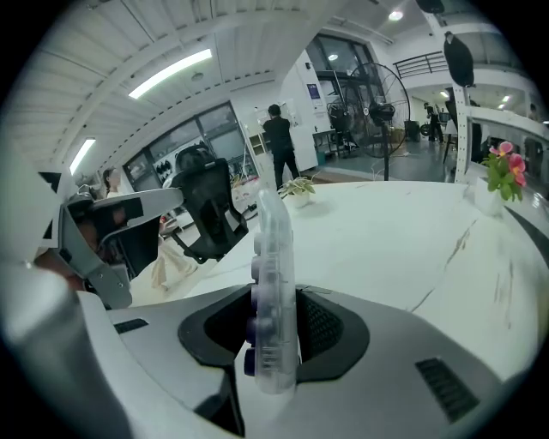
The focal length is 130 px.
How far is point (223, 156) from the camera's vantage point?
2.98 m

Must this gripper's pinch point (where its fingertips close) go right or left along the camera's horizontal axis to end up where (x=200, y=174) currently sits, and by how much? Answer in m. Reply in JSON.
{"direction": "left", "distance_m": 0.450}

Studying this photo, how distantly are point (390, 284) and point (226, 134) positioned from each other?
12.252 feet

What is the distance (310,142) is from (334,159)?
0.84 meters

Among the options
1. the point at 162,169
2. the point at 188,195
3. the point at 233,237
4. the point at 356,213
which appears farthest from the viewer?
the point at 162,169

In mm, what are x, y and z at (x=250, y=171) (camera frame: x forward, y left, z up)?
(3311, 684, 1330)

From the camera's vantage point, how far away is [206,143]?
107.83 inches

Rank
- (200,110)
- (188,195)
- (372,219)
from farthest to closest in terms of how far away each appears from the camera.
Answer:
(200,110) > (188,195) > (372,219)

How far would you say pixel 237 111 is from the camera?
7.937 ft

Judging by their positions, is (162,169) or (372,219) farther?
(162,169)

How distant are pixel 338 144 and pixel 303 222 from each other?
378.7cm

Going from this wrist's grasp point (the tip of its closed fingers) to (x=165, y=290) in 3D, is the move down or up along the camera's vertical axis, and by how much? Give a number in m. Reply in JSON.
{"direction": "down", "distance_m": 0.989}

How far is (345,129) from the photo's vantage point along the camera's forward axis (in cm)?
275.1

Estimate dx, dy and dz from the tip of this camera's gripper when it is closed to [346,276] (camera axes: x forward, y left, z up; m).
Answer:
(0.043, -0.099, -0.019)

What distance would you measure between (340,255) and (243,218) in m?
1.10

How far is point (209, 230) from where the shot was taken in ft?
2.80

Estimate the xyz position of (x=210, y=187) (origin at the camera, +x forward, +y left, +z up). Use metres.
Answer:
(0.809, 0.440, 0.232)

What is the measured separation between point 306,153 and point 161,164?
3696 mm

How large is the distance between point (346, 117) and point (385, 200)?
12.507 ft

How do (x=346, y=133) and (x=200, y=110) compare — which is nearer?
(x=200, y=110)

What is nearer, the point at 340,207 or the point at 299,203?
the point at 340,207

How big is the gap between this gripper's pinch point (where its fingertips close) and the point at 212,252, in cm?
89.5

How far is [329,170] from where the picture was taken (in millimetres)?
2474

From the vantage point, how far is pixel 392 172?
1389 millimetres

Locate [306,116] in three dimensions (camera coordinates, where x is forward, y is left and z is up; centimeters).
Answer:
(267.7, -77.7, 264.1)

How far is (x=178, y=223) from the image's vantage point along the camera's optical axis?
9.827 ft

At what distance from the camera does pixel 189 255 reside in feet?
3.05
